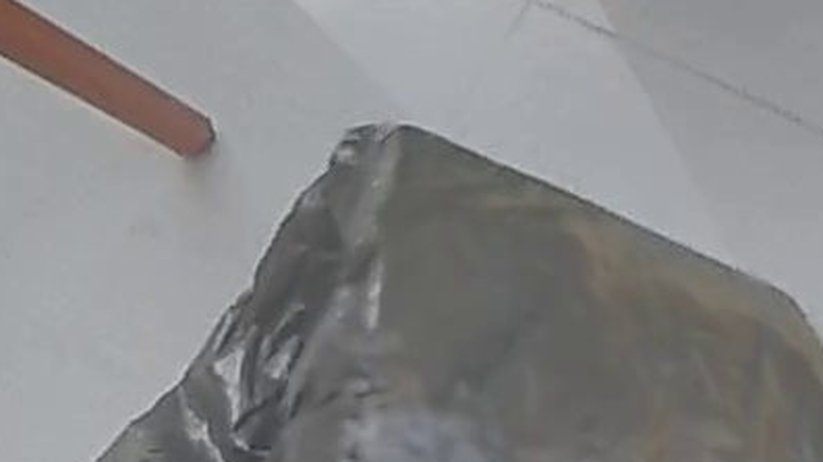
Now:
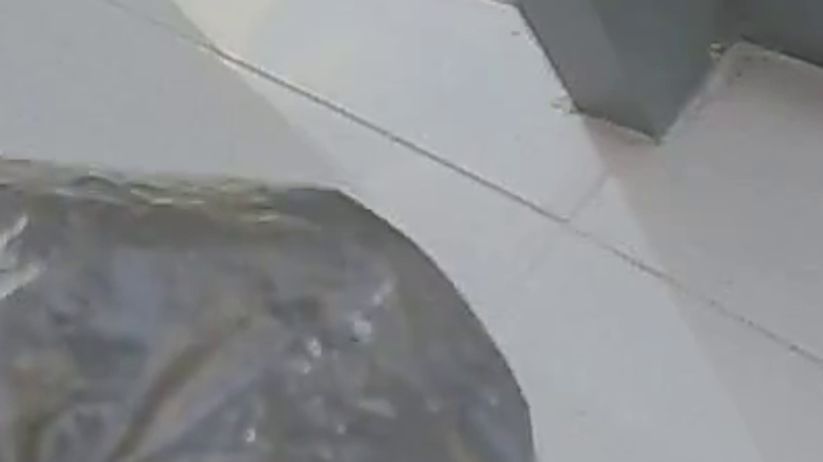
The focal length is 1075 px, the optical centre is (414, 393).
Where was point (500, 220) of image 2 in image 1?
out of view
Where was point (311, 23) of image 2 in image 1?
out of view
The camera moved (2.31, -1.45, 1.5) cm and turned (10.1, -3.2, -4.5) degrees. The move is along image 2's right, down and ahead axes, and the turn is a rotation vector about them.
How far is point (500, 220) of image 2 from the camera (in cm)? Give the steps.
In image 1: out of view, so can't triangulate
Estimated depth ≈ 55.5 cm
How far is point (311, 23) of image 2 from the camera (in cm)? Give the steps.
In image 1: out of view, so can't triangulate
Estimated depth ≈ 70.3 cm
